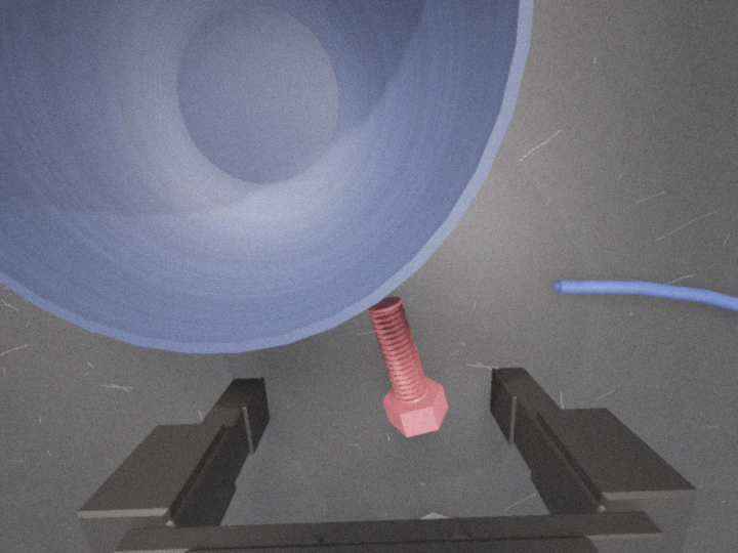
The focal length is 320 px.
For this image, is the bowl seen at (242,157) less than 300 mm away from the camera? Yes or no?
yes
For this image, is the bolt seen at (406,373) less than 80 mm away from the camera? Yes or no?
no
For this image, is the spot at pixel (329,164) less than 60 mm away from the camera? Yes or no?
no
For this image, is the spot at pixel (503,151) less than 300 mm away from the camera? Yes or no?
yes
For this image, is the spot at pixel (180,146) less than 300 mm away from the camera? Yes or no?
yes
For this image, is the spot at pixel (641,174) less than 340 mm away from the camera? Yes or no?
yes
